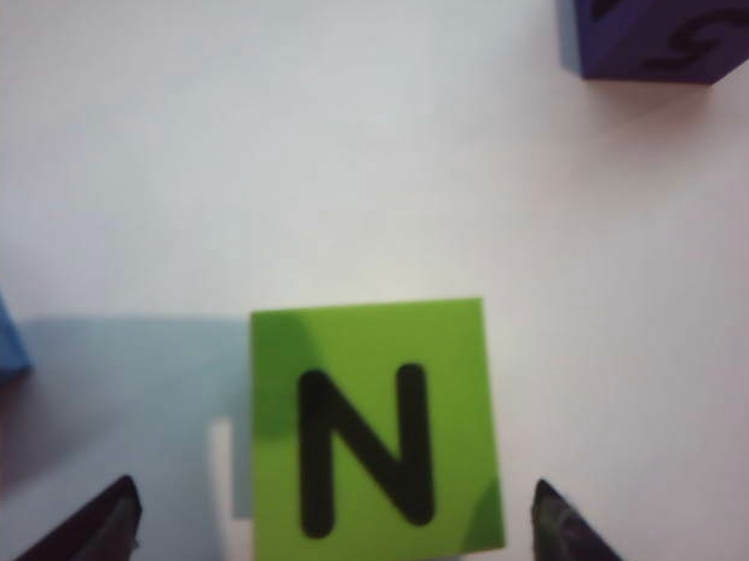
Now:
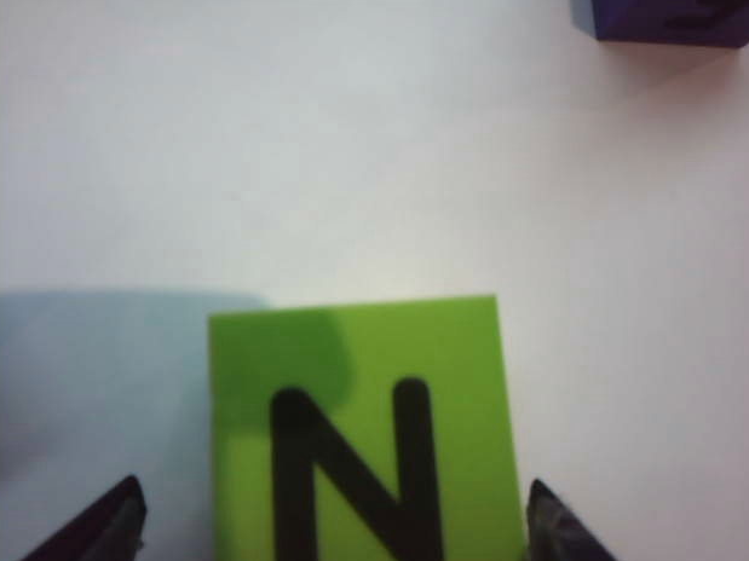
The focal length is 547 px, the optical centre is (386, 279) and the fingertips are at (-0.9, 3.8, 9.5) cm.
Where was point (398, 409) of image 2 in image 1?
[400, 389]
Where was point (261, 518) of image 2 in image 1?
[290, 474]
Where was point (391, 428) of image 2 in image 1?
[394, 404]
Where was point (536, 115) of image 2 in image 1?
[528, 144]
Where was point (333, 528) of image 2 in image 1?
[347, 481]
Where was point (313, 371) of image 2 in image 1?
[332, 358]
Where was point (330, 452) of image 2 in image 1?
[345, 421]
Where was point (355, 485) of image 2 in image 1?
[364, 448]
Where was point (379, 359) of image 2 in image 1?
[385, 349]
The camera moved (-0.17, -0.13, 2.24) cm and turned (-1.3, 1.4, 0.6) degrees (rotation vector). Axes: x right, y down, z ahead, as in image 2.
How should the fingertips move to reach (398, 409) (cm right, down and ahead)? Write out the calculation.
In image 1: (400, 389)
Lens distortion: small
With the camera's turn undone = (400, 389) rotated by (1.3, -1.4, -0.6) degrees = (388, 376)
Parallax in y = 376 - 409 = -33 px
Pixels from centre = 376 - 279 = 97 px
Depth = (focal length · move down - pixels from centre · move ahead) / parallax = (547 · (-0.13) - 97 · 2.24) / (-33) = (-71.11 - 217.28) / (-33) = -288.39 / (-33) = 8.7 cm
Right of the camera = (x - centre x) · depth / focal length = (398 - 386) · 8.7 / 547 = 0.2 cm
Down from the camera = (y - centre y) · depth / focal length = (409 - 279) · 8.7 / 547 = 2.1 cm
Offset = (right, down, depth) - fingertips = (0.2, 2.1, 8.7) - (-0.9, 3.8, 9.5) = (1.1, -1.7, -0.8) cm
Between the fingers? no
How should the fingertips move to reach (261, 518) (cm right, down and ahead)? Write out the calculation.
In image 1: (290, 474)
Lens distortion: small
With the camera's turn undone = (290, 474) rotated by (1.3, -1.4, -0.6) degrees = (279, 462)
Parallax in y = 462 - 518 = -56 px
Pixels from centre = 462 - 279 = 183 px
Depth = (focal length · move down - pixels from centre · move ahead) / parallax = (547 · (-0.13) - 183 · 2.24) / (-56) = (-71.11 - 409.92) / (-56) = -481.03 / (-56) = 8.6 cm
Right of the camera = (x - centre x) · depth / focal length = (261 - 386) · 8.6 / 547 = -2.0 cm
Down from the camera = (y - centre y) · depth / focal length = (518 - 279) · 8.6 / 547 = 3.8 cm
Offset = (right, down, depth) - fingertips = (-2.0, 3.8, 8.6) - (-0.9, 3.8, 9.5) = (-1.1, 0.0, -0.9) cm
Between the fingers? yes
